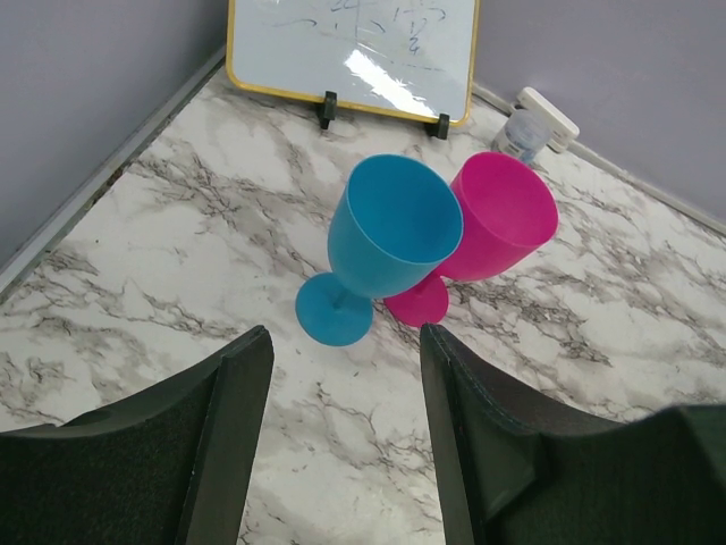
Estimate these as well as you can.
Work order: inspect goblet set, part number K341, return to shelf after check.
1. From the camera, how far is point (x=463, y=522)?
The camera is 0.091 m from point (x=463, y=522).
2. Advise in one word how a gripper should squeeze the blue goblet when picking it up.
Gently
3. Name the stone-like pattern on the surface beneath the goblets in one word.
Marble
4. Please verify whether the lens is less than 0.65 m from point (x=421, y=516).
Yes.
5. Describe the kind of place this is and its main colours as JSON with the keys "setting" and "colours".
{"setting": "tabletop enclosed by plain walls", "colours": ["white", "grey"]}
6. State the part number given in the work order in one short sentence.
The part number is K341.
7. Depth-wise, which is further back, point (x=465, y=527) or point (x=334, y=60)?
That's point (x=334, y=60).
